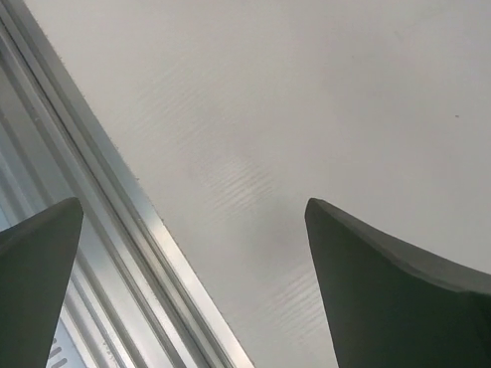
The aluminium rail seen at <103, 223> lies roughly 0.230 meters from the fingertips.
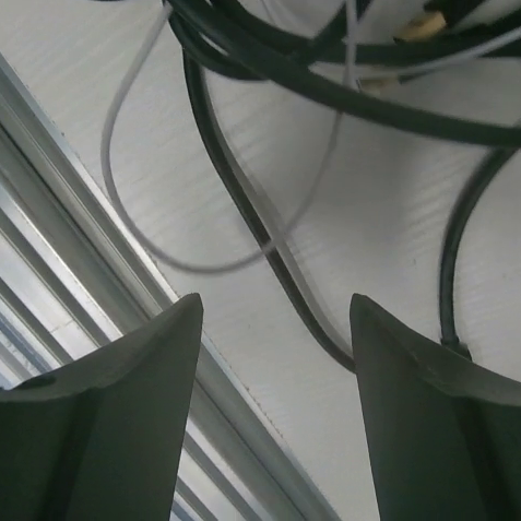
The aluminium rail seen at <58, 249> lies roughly 0.120 meters from the fingertips.
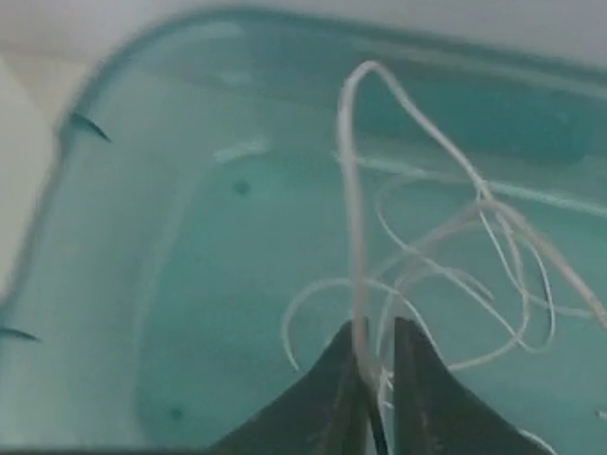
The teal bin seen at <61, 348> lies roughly 0.215 meters from the fingertips.
